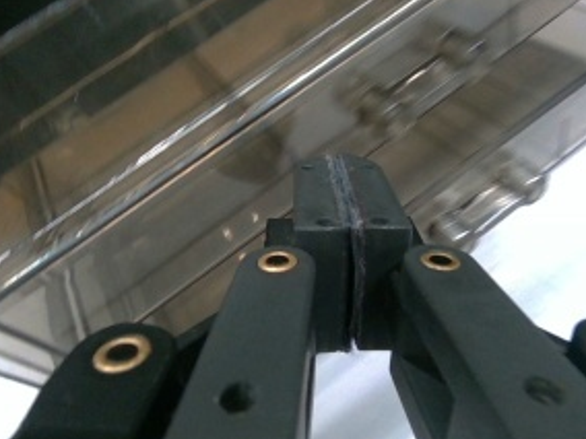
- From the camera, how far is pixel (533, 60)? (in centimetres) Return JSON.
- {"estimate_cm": 13.1}
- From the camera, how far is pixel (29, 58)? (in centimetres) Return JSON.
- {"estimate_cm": 17.2}
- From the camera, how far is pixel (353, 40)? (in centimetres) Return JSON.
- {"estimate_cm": 9.5}
